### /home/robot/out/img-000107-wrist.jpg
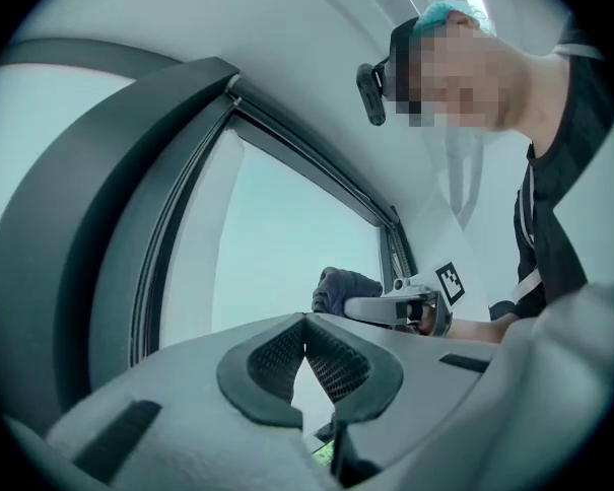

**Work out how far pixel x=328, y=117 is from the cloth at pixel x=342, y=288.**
45.0 cm

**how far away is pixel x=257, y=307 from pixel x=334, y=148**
43.1 cm

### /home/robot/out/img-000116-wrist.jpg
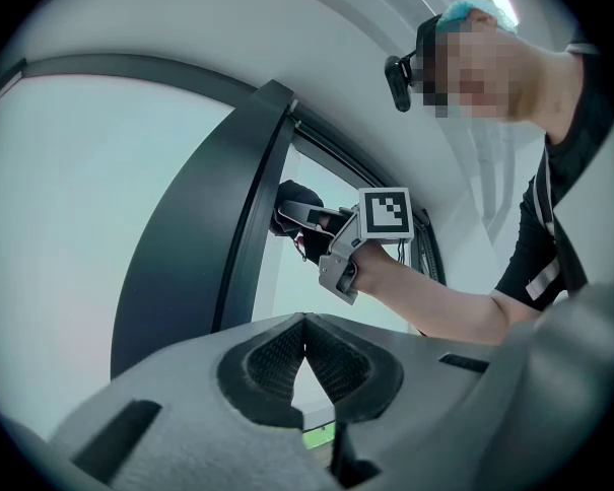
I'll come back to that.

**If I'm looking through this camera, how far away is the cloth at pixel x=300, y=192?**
24.0 cm

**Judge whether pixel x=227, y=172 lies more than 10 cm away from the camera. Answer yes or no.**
yes

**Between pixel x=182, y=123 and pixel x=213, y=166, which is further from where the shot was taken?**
pixel x=182, y=123

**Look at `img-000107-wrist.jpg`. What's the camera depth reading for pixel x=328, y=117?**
35.1 cm

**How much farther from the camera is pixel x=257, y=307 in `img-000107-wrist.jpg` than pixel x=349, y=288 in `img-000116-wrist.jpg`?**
6.8 cm

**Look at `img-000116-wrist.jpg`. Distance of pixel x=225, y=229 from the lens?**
13.4 cm

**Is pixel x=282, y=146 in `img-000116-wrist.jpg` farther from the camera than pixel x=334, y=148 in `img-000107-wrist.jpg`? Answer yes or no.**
no

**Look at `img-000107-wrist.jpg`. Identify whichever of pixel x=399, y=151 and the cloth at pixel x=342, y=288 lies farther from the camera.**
pixel x=399, y=151

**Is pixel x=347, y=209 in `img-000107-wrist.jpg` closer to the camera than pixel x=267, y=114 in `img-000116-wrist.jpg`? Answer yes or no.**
no

